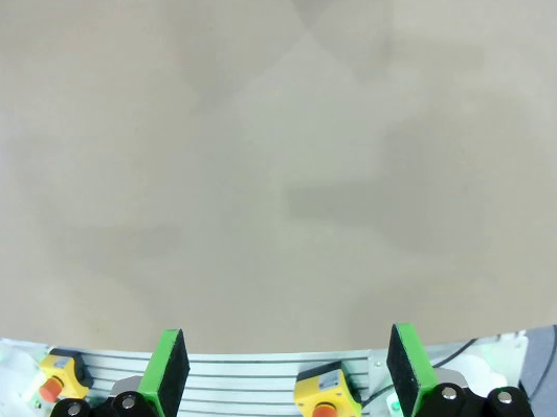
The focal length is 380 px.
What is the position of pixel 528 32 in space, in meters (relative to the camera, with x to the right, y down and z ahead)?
(0.193, -0.140, 0.229)

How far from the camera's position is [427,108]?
0.868ft

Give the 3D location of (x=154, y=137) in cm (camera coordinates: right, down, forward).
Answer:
(-10.4, -6.0, 30.6)

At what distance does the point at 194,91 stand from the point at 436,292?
10.42 inches

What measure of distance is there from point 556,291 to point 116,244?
428 millimetres

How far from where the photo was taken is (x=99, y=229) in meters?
0.344

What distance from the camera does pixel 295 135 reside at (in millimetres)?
288

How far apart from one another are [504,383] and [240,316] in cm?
41.5

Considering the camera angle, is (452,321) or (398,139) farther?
(452,321)

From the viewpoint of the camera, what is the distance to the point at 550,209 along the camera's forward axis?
26.9cm

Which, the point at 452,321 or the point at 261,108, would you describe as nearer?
the point at 261,108

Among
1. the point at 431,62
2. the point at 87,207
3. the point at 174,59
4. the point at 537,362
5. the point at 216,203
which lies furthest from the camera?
the point at 537,362

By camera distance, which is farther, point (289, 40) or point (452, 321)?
point (452, 321)

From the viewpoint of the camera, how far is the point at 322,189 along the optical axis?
29.8 centimetres

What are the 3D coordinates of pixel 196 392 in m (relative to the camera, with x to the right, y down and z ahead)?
(-0.140, 0.309, 0.582)

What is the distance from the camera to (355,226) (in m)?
0.303

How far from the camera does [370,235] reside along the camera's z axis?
11.94 inches

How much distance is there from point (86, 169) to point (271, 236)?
7.29 inches

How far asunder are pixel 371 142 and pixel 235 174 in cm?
11.0

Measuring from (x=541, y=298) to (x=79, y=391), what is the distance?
725 mm

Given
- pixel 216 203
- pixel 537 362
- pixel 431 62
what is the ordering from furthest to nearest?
pixel 537 362, pixel 216 203, pixel 431 62

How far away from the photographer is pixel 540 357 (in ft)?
1.475

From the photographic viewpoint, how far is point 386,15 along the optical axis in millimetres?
247
